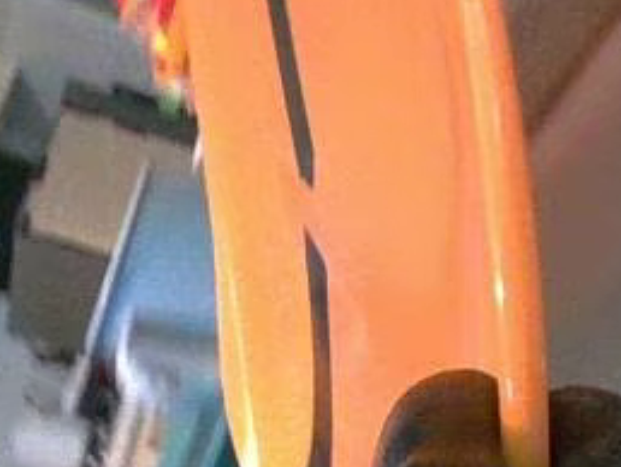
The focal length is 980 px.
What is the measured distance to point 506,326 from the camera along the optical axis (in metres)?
0.079

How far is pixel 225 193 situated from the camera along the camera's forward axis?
0.807ft

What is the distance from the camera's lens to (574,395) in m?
0.082

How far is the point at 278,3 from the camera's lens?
0.192 meters

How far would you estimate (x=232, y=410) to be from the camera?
0.250 m
